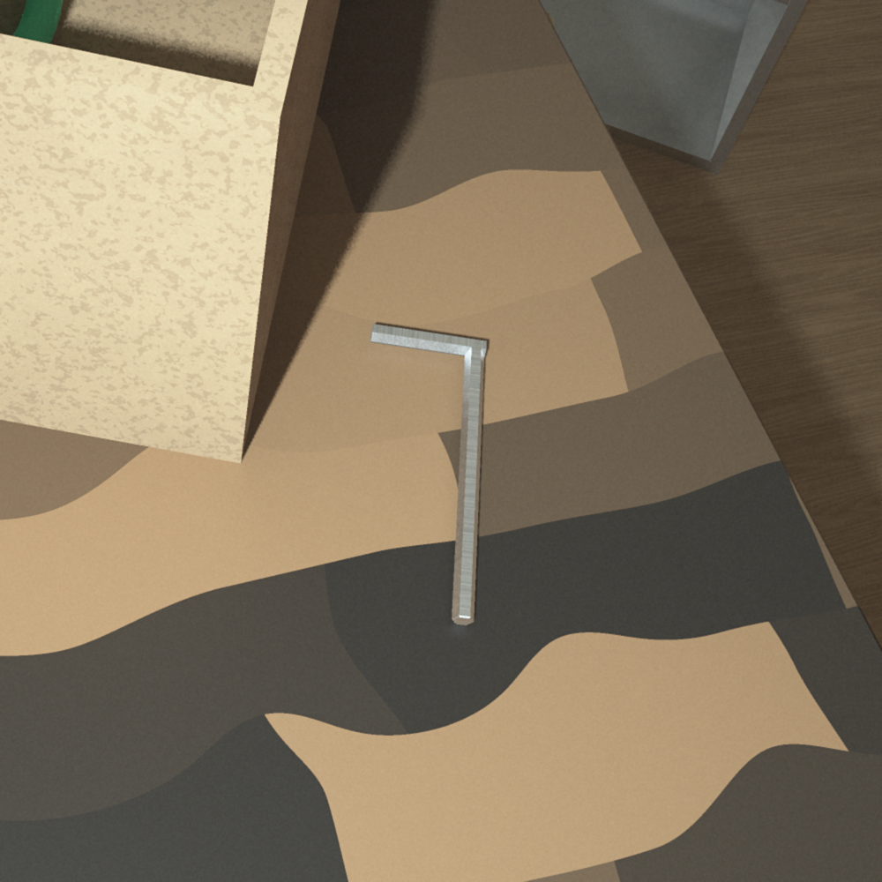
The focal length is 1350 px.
Input: The hex key at [467, 452] and the surface at [563, 879]: distance, in cm? Round it.
Output: 11 centimetres
Input: Now find how far the surface at [154, 172] is from the surface at [12, 304]. Report lengths in cm. Round it.
Output: 6 centimetres
Input: How far does the camera sit from the hex key at [467, 452], in cm? Round it.
Output: 35 centimetres
Input: Estimate the distance from the camera to the surface at [444, 13]. Report lengths in cm. Round it.
Output: 44 centimetres
Input: camera to the surface at [370, 539] distance pls
Report lengths in cm. Round it.
Output: 33 centimetres
Input: For this image, determine the depth of the surface at [579, 375]. Report lengths in cm. Round it.
Output: 37 centimetres
Input: Tell me the distance between the surface at [579, 375] and the surface at [370, 539]. Report lengths in cm. Round it.
Output: 8 centimetres
